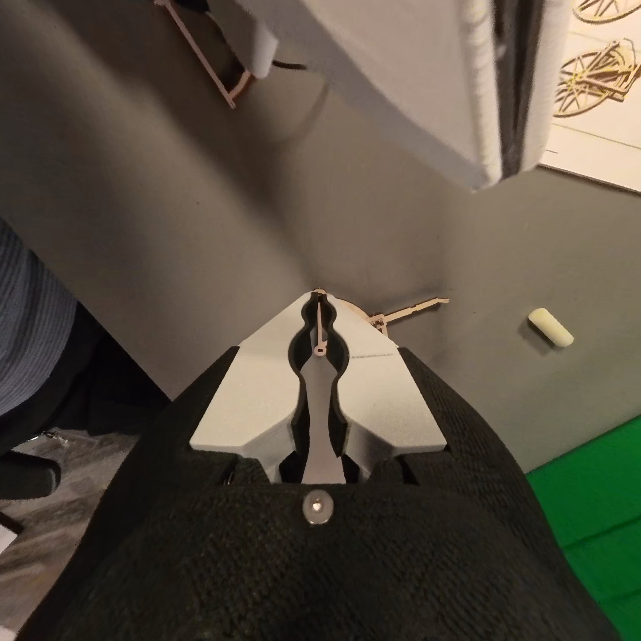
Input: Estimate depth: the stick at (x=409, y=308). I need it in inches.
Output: 6.2
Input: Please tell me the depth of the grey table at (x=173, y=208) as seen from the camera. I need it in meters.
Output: 0.143
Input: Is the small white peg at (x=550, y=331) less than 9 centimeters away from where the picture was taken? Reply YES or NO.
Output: NO.
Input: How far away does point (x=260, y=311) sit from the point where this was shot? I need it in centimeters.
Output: 16.6
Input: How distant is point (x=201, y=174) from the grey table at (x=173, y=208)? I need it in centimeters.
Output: 2.4
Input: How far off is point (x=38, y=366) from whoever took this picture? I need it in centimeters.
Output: 23.7
